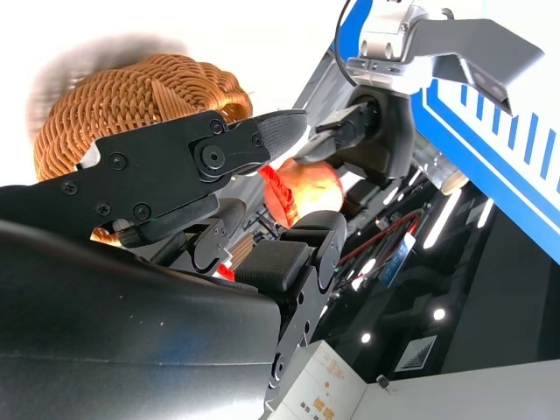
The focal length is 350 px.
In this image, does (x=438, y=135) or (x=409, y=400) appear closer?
(x=438, y=135)

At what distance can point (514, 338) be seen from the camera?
2.550m

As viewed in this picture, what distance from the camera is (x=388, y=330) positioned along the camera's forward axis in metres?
3.650

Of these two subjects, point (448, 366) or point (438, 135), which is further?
point (448, 366)

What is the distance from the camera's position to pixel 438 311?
10.884ft

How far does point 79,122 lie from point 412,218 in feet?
16.733

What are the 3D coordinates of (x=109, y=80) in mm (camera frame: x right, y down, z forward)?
(-119, -91, 236)

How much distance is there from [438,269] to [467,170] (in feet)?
9.755

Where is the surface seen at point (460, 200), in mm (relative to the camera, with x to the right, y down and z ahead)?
(2380, -157, 4584)

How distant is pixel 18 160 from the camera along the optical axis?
0.916 feet

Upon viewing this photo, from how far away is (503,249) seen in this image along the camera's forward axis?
3353mm

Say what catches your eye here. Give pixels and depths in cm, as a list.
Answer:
- wicker basket (122, 101): 22.6 cm
- apple (311, 184): 28.4 cm

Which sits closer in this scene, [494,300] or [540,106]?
[540,106]

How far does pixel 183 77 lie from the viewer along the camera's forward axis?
254 mm

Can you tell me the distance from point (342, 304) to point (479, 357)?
7.151 ft

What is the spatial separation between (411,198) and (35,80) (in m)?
5.749

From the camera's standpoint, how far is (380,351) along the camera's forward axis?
348.2cm

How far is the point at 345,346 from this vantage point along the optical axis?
3.934m
